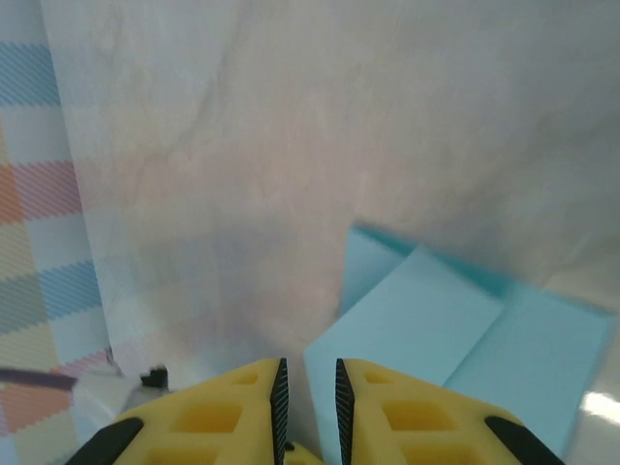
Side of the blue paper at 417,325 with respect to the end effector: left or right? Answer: I'm going with right.
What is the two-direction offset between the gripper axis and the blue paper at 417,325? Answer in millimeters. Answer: Go 41mm right and 23mm down.
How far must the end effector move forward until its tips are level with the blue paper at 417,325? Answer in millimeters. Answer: Estimated 47mm.
